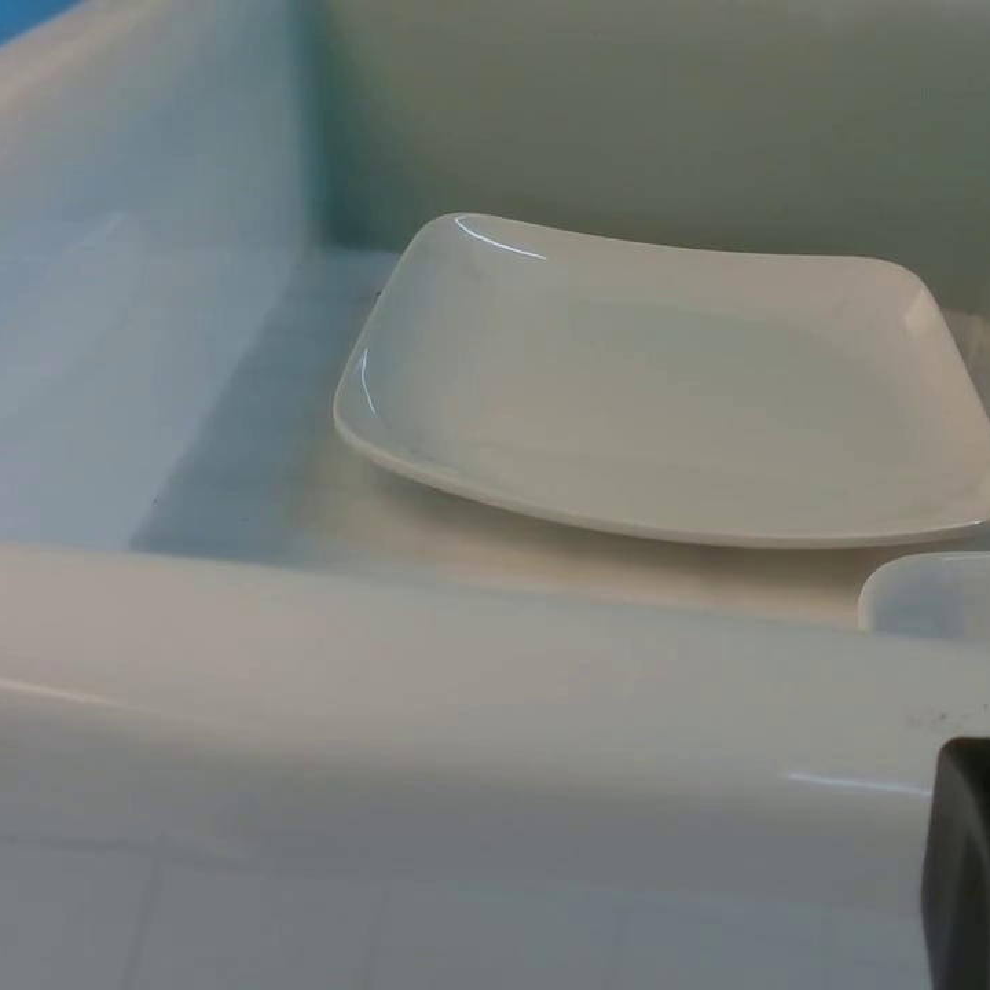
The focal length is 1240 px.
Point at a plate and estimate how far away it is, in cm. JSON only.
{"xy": [638, 389], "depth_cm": 46.8}
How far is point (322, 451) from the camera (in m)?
0.420
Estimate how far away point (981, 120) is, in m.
0.533
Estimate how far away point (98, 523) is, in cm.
35.6
